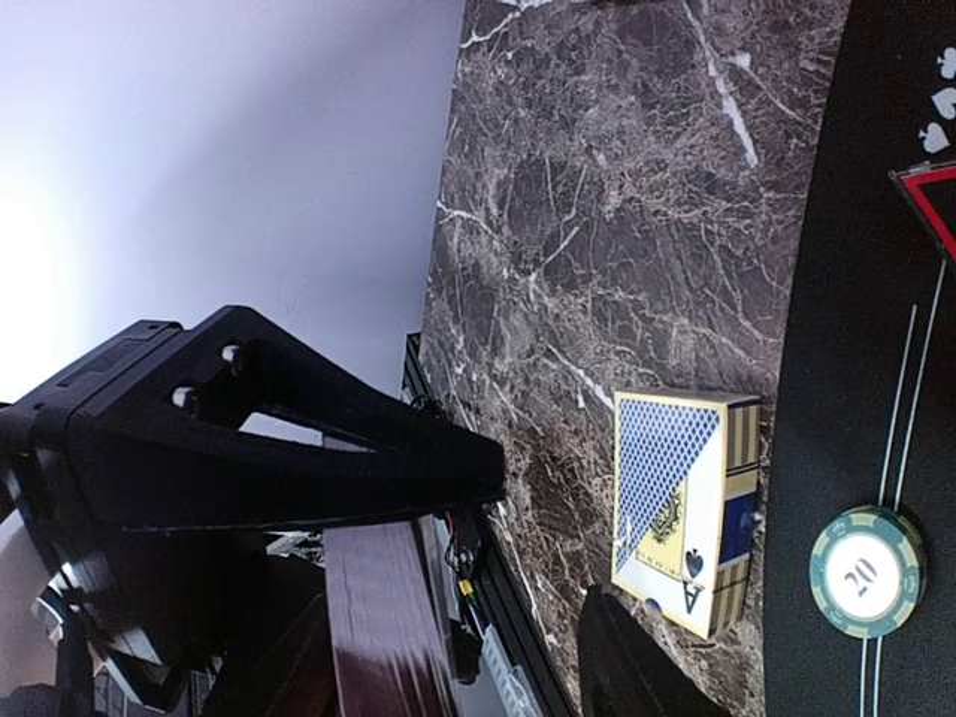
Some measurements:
Tell me the along-axis distance from the gripper's tips to the green chip. (in m) Roughly is fine. Answer: 0.01 m
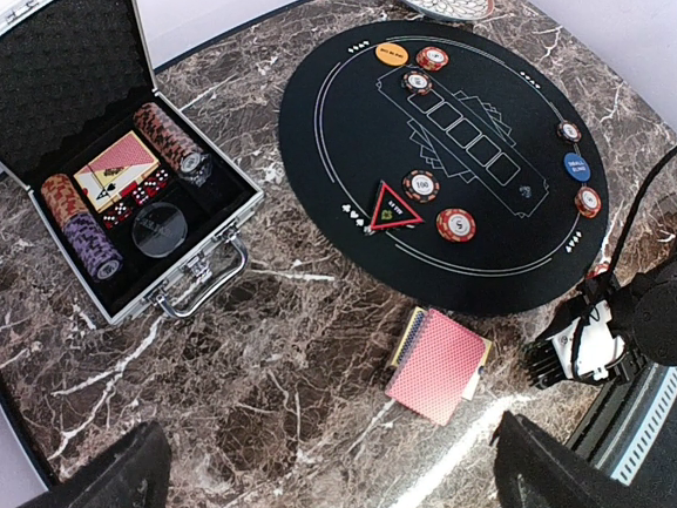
Tell me the along-axis distance from the gripper's tips to the triangle marker. (in m) Roughly is fine. Answer: 0.35 m
